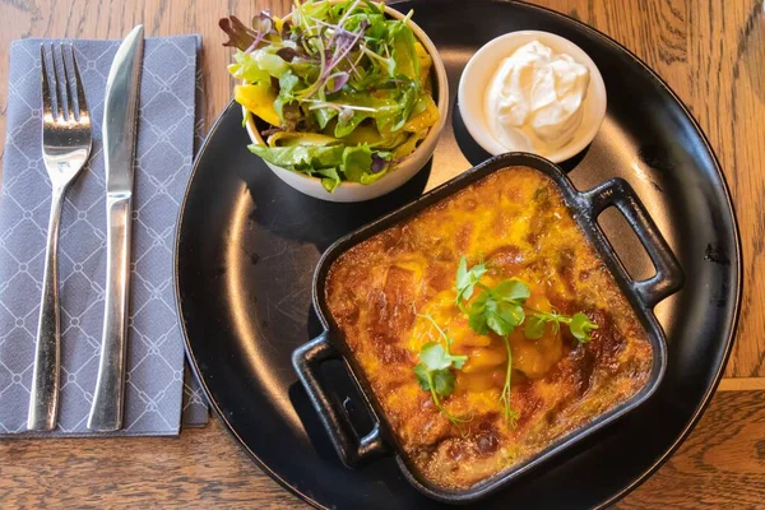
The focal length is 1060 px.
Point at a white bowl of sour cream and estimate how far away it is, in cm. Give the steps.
Location: (532, 96)
Opposite edges: (459, 84), (604, 107)
Apparent span = sqrt((604 - 459)**2 + (107 - 84)**2) = 147 px
Physical span ~ 7.9 cm
Depth = focal length * physical span / apparent span = 1060 * 7.9 / 147 = 57.0 cm
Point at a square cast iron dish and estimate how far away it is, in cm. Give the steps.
Location: (606, 253)
Opposite edges: (319, 413), (655, 226)
Apparent span = sqrt((655 - 319)**2 + (413 - 226)**2) = 385 px
Physical span ~ 19.2 cm
Depth = focal length * physical span / apparent span = 1060 * 19.2 / 385 = 52.9 cm
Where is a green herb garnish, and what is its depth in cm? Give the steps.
Location: (509, 315)
Opposite edges: (457, 278), (585, 342)
Apparent span = sqrt((585 - 457)**2 + (342 - 278)**2) = 143 px
Physical span ~ 7.0 cm
Depth = focal length * physical span / apparent span = 1060 * 7.0 / 143 = 51.9 cm
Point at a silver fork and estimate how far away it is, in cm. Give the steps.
Location: (61, 174)
Opposite edges: (42, 430), (69, 47)
Apparent span = sqrt((69 - 42)**2 + (430 - 47)**2) = 384 px
Physical span ~ 22.1 cm
Depth = focal length * physical span / apparent span = 1060 * 22.1 / 384 = 61.0 cm
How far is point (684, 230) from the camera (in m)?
0.582
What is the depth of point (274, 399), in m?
0.573
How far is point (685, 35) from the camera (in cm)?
63.4
